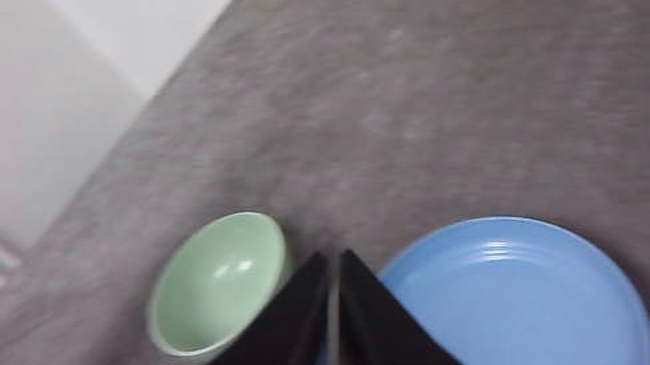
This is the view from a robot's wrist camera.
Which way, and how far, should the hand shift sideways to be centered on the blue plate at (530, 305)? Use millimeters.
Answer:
Should be 135 millimeters right.
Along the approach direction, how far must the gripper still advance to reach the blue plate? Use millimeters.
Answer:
About 231 millimeters, forward only.
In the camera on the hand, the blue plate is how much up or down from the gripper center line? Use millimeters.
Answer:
187 millimeters down relative to the gripper axis.
